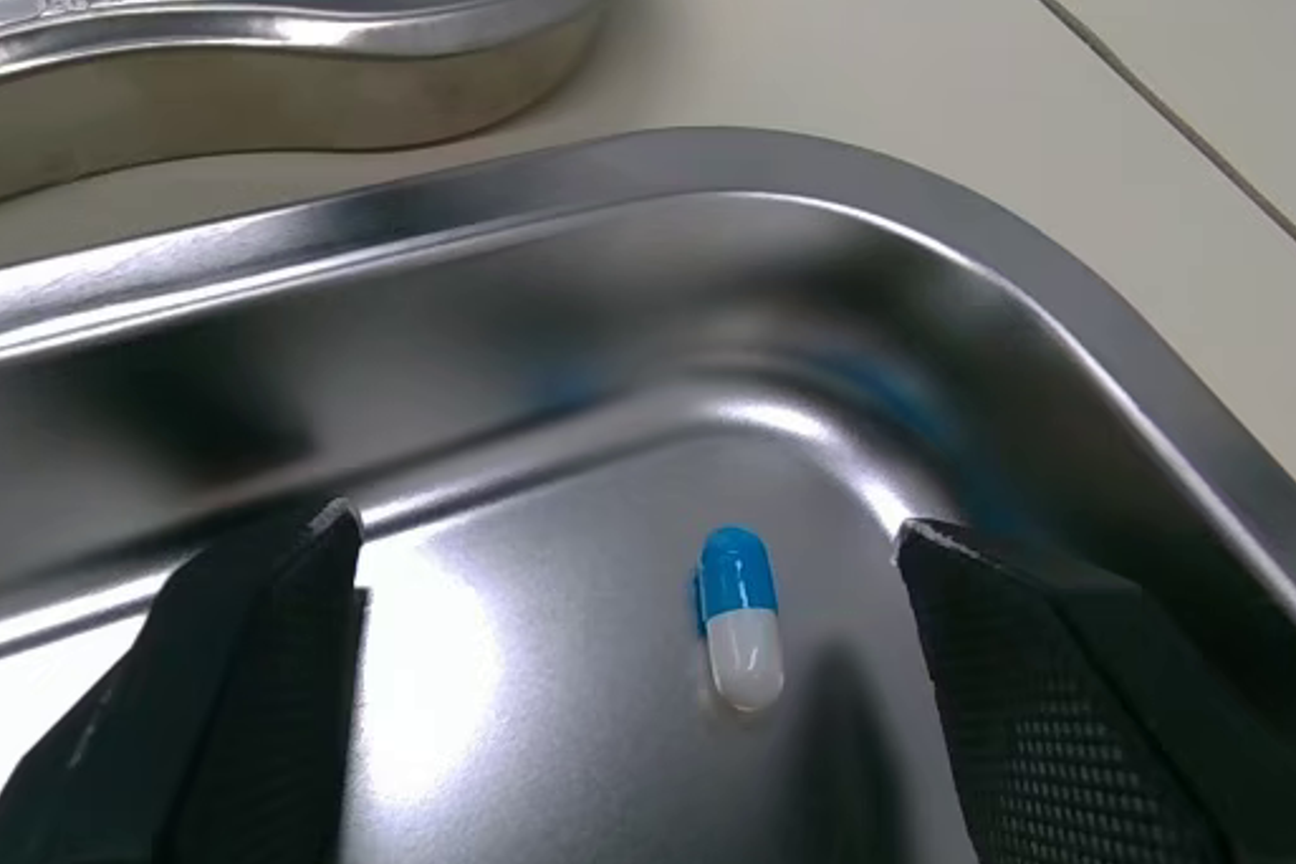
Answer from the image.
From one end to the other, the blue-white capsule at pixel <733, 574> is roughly 2.0 centimeters.
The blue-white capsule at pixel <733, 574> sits 10.7 centimeters from the camera.
